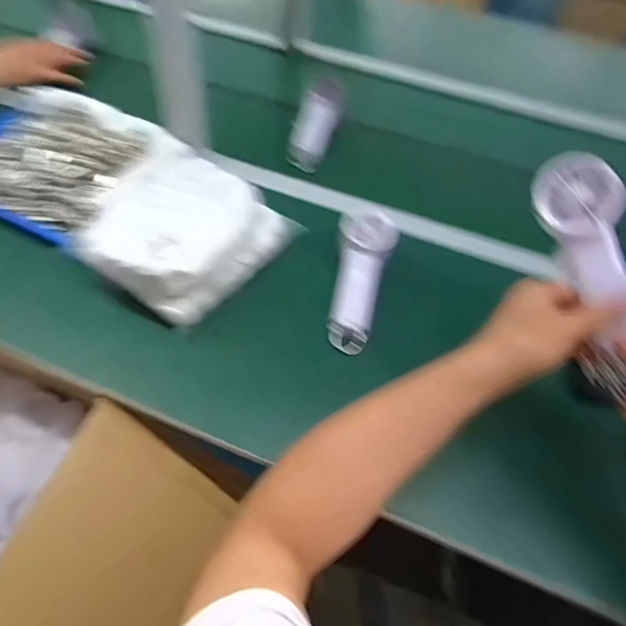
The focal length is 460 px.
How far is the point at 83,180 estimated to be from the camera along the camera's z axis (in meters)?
0.65

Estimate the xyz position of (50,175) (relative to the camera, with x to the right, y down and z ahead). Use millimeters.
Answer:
(-375, -196, 639)

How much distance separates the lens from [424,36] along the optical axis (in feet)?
5.13

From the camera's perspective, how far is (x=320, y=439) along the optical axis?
15.43 inches

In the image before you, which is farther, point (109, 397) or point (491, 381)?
point (109, 397)

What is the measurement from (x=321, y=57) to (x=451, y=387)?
3.058 ft

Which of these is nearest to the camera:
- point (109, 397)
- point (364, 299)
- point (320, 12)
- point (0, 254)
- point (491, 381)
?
point (491, 381)

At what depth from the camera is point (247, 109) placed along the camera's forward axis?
39.30 inches

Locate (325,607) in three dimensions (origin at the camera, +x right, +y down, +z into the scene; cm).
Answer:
(1.4, 33.9, 53.7)

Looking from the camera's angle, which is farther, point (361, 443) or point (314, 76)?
point (314, 76)

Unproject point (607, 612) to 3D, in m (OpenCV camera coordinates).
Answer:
(0.279, 0.283, 0.451)

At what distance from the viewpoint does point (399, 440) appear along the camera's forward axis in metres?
0.38

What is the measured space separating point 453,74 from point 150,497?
1.57 metres

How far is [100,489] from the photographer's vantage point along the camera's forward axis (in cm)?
51.3

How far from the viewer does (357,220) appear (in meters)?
0.64

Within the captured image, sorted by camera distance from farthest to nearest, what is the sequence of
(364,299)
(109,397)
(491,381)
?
(364,299) > (109,397) > (491,381)

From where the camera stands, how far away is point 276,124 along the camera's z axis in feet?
3.31

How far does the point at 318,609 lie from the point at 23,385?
0.53 meters

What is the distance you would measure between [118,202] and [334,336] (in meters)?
0.34

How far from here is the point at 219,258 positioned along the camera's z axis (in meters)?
0.56

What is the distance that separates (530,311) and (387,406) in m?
0.15

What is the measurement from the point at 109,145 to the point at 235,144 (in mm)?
418

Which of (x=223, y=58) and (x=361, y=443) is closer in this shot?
(x=361, y=443)
